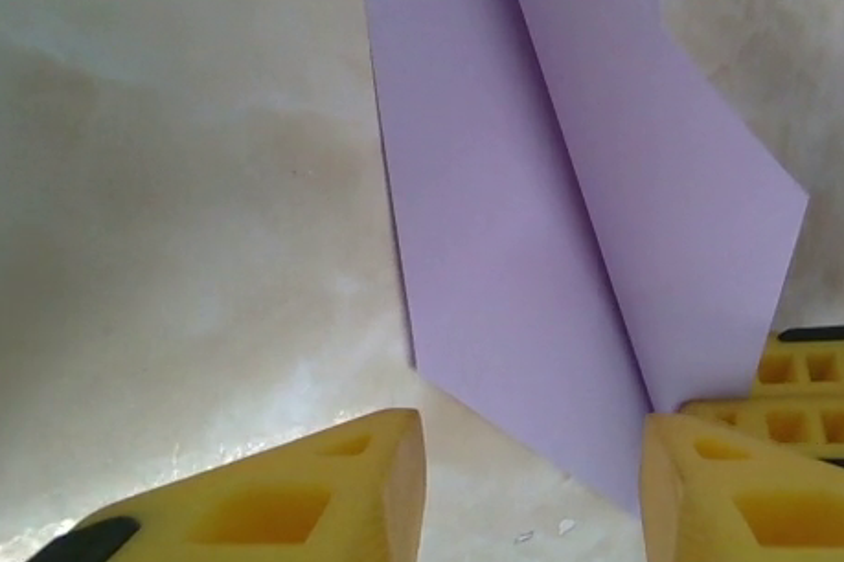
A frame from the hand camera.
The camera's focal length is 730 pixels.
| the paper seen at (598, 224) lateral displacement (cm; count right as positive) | 1.6 |
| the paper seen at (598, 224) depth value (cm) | 17.8 |
